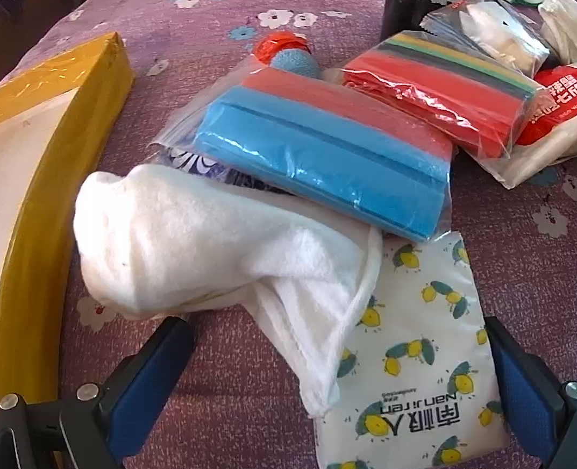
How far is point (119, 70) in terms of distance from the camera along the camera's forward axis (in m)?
0.186

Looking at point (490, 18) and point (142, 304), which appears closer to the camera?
point (142, 304)

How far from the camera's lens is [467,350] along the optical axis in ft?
0.263

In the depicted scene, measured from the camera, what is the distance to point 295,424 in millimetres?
99

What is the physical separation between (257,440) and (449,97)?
0.148 meters

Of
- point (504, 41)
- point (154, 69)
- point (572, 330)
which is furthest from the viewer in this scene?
point (154, 69)

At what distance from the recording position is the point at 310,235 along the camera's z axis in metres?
0.085

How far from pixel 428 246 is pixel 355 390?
0.049 meters

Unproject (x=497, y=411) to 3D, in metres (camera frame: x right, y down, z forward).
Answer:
(0.058, 0.053, 0.072)

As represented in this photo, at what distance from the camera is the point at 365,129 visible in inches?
3.79

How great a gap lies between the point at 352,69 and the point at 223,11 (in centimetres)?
19.2

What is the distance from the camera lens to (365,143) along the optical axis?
0.093 m

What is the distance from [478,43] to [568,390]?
0.157 m

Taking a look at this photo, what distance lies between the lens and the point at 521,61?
116mm

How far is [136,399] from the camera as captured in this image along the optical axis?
0.077 metres

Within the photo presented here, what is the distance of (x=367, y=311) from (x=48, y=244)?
0.138 meters

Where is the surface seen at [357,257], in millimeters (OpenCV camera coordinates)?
(18, 6, 87)

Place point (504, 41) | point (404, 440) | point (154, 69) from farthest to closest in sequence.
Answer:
point (154, 69), point (504, 41), point (404, 440)

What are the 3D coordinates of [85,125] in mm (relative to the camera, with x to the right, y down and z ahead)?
(-116, -58, 153)

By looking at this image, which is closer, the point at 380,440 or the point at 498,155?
the point at 380,440

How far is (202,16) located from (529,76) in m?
0.266

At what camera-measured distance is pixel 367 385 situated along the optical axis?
79 millimetres

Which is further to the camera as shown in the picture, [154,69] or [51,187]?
[154,69]
